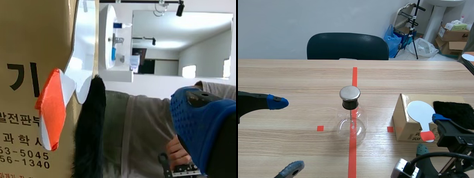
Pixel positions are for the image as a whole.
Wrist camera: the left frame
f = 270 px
What depth does the camera see the handle near (51, 110) at? Report lengths in millimeters. Leave out the unit.
Answer: 95
what is distance of point (68, 46) to the camera
Report lengths in millimeters. Leave out the unit.
Answer: 121
Estimate the camera's range to point (43, 143). Report lengths in millimeters. Leave out the unit.
Answer: 89
If I drew a straight line from the handle near (51, 110) to point (43, 143), how long would it be? Report lengths in millimeters. Leave out the unit.
Answer: 12
What depth would a depth sensor at the camera report for point (102, 57)? Report lengths in millimeters. Leave out the unit.
Answer: 2186
Between point (186, 10) and point (210, 144), which is at greater depth?
Answer: point (186, 10)
